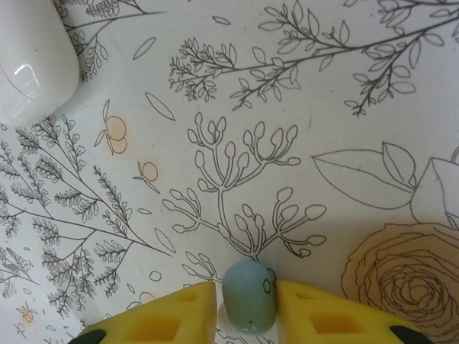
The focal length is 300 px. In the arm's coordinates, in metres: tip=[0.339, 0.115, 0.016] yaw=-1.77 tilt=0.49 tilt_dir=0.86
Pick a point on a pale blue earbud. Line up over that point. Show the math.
Pale blue earbud: at (249, 298)
Going straight down, the gripper lands at: (246, 295)
Gap right in the picture ≈ 0.002 m
Gap up in the picture ≈ 0.001 m
Picture right, in the arm's axes = (cos(yaw), sin(yaw)) = (cos(-1.77), sin(-1.77)) = (-0.198, -0.980)
Picture up, in the arm's axes = (-sin(yaw), cos(yaw)) = (0.980, -0.198)
Move = gap right · picture right + gap up · picture up = 0.002 · (-0.198, -0.980) + 0.001 · (0.980, -0.198) = (0.001, -0.002) m
Target = tip + move = (0.339, 0.115) + (0.001, -0.002) = (0.340, 0.113) m
Length of the move = √(0.001² + (-0.002)²) = 0.002 m
Already lined up (within 0.02 m)? 0.002 < 0.02, so yes
